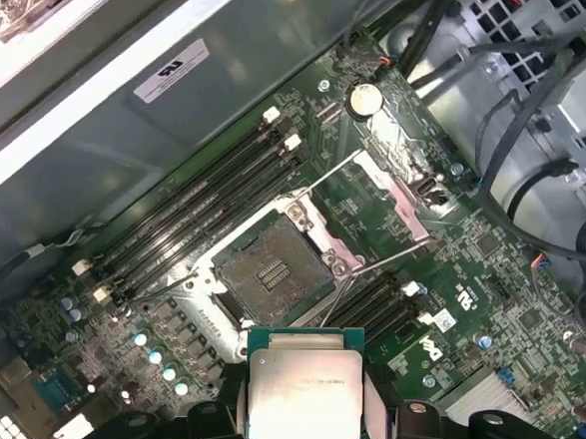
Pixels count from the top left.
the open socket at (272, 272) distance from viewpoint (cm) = 25.5
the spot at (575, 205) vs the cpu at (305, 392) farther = spot at (575, 205)
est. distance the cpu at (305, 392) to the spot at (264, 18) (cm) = 14.4
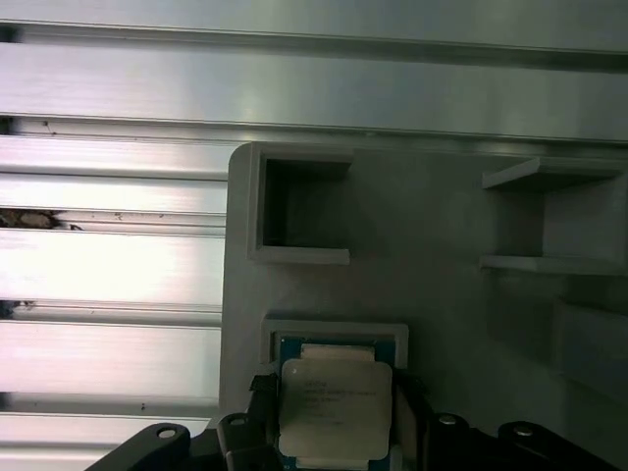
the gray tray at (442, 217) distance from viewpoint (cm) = 16.3
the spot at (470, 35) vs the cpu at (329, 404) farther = spot at (470, 35)
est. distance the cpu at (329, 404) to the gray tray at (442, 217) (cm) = 8.8
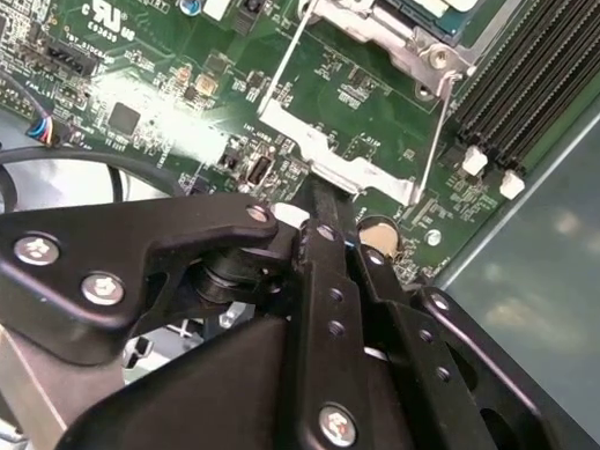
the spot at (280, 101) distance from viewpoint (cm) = 19.1
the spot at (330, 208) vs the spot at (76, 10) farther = spot at (76, 10)
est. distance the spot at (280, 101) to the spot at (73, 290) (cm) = 14.2
